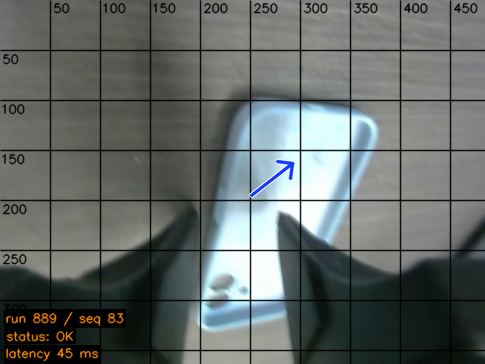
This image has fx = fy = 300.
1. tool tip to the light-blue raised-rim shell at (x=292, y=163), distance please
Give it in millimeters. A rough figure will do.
40 millimeters
